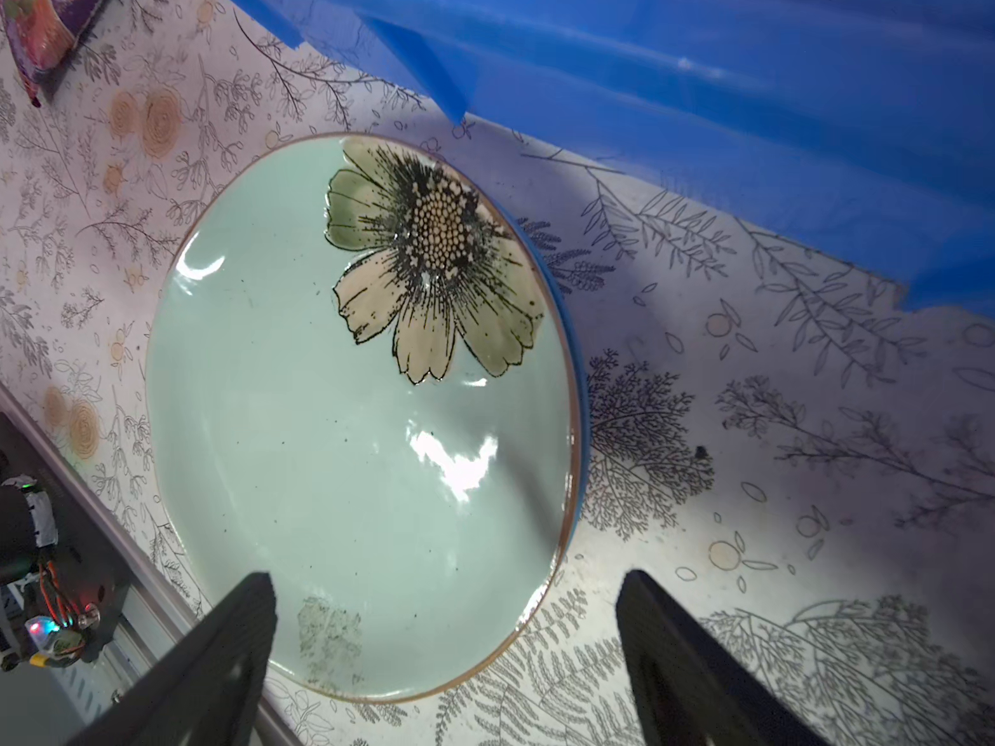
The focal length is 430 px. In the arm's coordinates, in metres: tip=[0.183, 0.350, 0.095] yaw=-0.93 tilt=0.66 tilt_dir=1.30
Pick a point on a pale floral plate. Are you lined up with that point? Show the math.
Pale floral plate: at (367, 398)
Where the gripper would land if it went straight down: (515, 518)
Gap right in the picture ≈ -0.062 m
Gap up in the picture ≈ 0.037 m
Picture right, in the arm's axes = (cos(yaw), sin(yaw)) = (cos(-0.93), sin(-0.93)) = (0.598, -0.802)
Picture up, in the arm's axes = (-sin(yaw), cos(yaw)) = (0.802, 0.598)
Move = gap right * picture right + gap up * picture up = -0.062 * (0.598, -0.802) + 0.037 * (0.802, 0.598) = (-0.007, 0.072) m
Target = tip + move = (0.183, 0.350) + (-0.007, 0.072) = (0.176, 0.422) m
Distance to move = sqrt((-0.007)^2 + 0.072^2) = 0.072 m
Lined up (within 0.02 m)? 0.072 >= 0.02, so no
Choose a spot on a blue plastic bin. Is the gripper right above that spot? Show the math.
Blue plastic bin: at (850, 112)
Where the gripper would land if it went straight down: (515, 518)
Gap right in the picture ≈ 0.066 m
Gap up in the picture ≈ 0.078 m
Picture right, in the arm's axes = (cos(yaw), sin(yaw)) = (cos(-0.93), sin(-0.93)) = (0.598, -0.802)
Picture up, in the arm's axes = (-sin(yaw), cos(yaw)) = (0.802, 0.598)
Move = gap right * picture right + gap up * picture up = 0.066 * (0.598, -0.802) + 0.078 * (0.802, 0.598) = (0.102, -0.006) m
Target = tip + move = (0.183, 0.350) + (0.102, -0.006) = (0.285, 0.344) m
Distance to move = sqrt(0.102^2 + (-0.006)^2) = 0.102 m
Lined up (within 0.02 m)? 0.102 >= 0.02, so no
